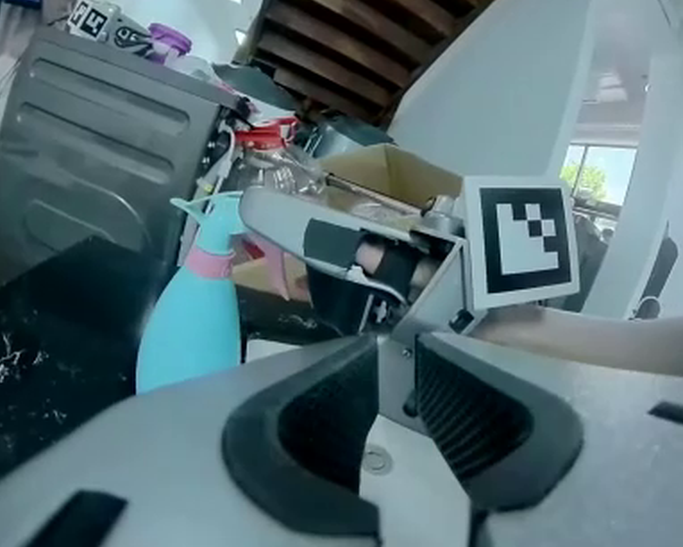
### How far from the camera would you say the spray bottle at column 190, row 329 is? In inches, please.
Somewhere near 6.4 in.

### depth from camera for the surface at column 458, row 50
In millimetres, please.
Depth: 1293 mm.

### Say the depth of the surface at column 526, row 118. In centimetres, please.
Estimated at 81.5 cm.

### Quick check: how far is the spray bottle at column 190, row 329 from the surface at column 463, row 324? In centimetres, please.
Somewhere around 15.5 cm.

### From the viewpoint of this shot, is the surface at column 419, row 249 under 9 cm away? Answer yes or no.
No.

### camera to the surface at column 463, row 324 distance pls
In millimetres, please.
It's about 124 mm away.

